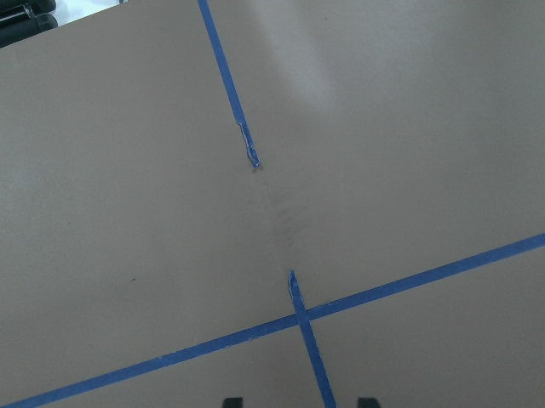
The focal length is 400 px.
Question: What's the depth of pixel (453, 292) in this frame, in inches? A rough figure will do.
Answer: ~13 inches

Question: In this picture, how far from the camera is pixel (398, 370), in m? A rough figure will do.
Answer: ~0.33 metres

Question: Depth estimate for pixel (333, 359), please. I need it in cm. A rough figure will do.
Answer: ~34 centimetres

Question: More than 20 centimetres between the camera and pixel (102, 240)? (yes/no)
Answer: yes

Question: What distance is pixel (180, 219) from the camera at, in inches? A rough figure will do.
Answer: ~15 inches

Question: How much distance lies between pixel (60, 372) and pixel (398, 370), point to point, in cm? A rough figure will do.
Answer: ~31 centimetres

